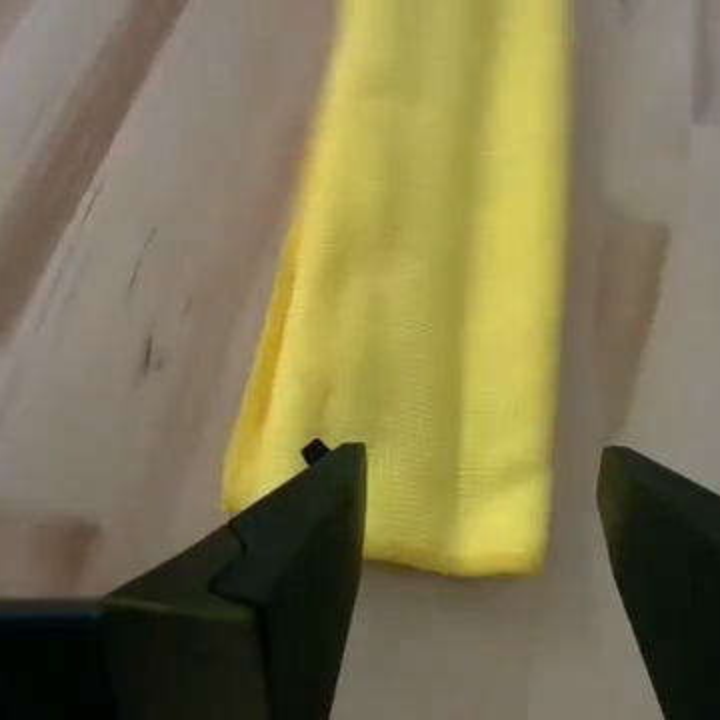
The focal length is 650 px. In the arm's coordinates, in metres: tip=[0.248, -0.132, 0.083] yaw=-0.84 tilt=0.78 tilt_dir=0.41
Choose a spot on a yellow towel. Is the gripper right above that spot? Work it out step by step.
Yellow towel: pixel (407, 347)
Spot straight below the gripper: (384, 538)
Error right in the image ≈ 0.004 m
Error up in the image ≈ 0.058 m
Image right, in the arm's axes = (cos(yaw), sin(yaw)) = (cos(-0.84), sin(-0.84)) = (0.667, -0.745)
Image up, in the arm's axes = (-sin(yaw), cos(yaw)) = (0.745, 0.667)
Move = error right × image right + error up × image up = 0.004 × (0.667, -0.745) + 0.058 × (0.745, 0.667) = (0.046, 0.036) m
Goal = tip + move = (0.248, -0.132) + (0.046, 0.036) = (0.294, -0.096) m
Distance to move = √(0.046² + 0.036²) = 0.058 m
Lined up (within 0.02 m)? 0.058 ≥ 0.02, so no
